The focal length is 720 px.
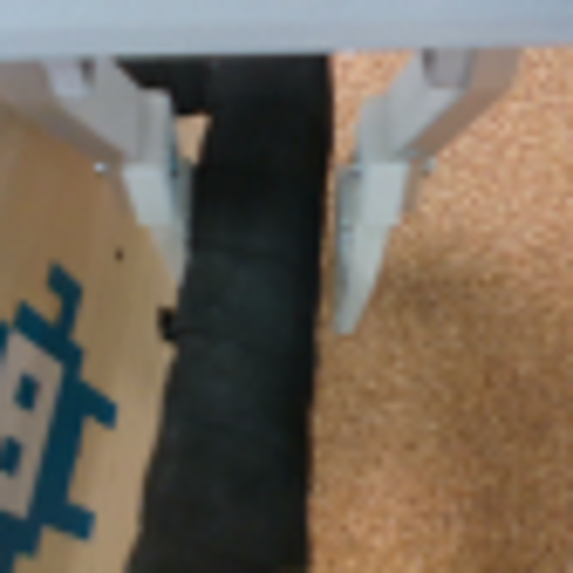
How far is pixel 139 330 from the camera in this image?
9.44 inches

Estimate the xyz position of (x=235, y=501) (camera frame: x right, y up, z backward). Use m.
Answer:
(-0.009, -0.035, -0.117)

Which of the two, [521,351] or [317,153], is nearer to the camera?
[317,153]

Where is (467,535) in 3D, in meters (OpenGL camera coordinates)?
(0.061, -0.087, -0.252)

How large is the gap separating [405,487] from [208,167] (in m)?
0.162

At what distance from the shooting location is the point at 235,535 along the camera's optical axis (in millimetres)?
115

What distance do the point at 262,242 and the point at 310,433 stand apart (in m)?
0.038

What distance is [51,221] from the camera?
197mm

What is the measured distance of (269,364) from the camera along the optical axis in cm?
13.0

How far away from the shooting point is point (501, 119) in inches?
13.03

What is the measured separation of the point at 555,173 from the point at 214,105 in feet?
0.647

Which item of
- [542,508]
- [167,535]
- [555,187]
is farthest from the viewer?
[555,187]

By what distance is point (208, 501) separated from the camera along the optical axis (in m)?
0.117

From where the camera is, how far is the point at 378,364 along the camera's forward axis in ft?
0.958

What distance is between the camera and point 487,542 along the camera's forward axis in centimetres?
25.0

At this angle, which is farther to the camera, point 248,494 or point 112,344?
point 112,344

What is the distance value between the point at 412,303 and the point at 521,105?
0.110 m

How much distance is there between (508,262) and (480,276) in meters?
0.012

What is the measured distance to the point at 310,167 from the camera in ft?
0.505

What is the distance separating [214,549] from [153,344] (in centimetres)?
14.0

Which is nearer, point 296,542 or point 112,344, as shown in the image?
point 296,542

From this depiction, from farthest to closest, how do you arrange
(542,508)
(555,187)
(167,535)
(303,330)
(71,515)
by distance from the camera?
(555,187), (542,508), (71,515), (303,330), (167,535)

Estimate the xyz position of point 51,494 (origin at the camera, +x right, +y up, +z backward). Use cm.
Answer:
(-6.3, -5.4, -19.0)
